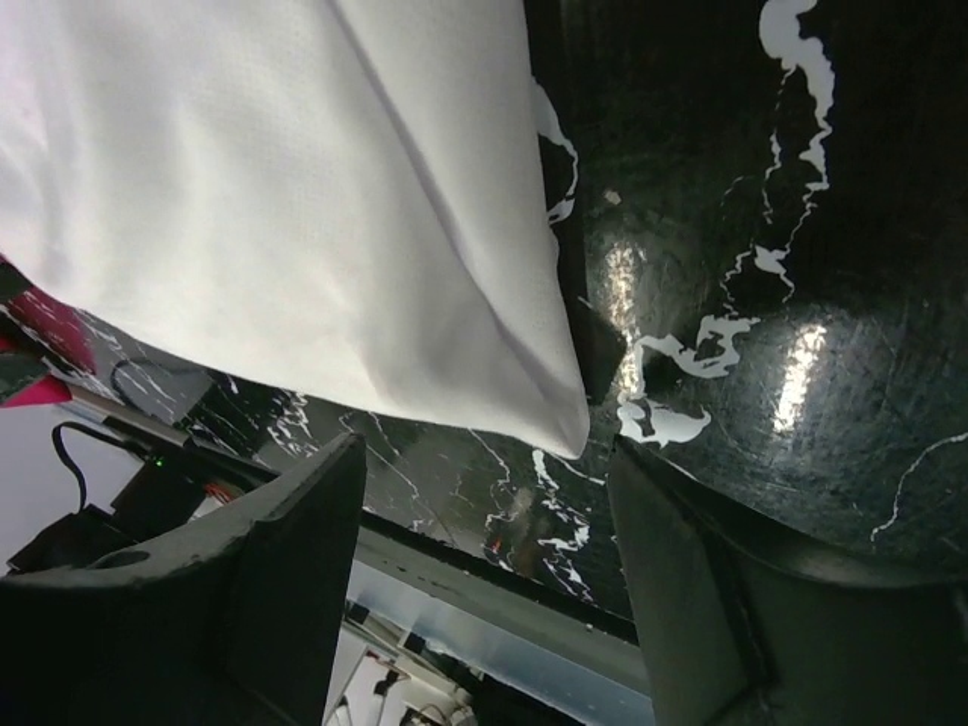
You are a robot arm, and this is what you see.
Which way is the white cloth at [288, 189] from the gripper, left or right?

left

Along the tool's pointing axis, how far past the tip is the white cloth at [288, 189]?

approximately 22 millimetres

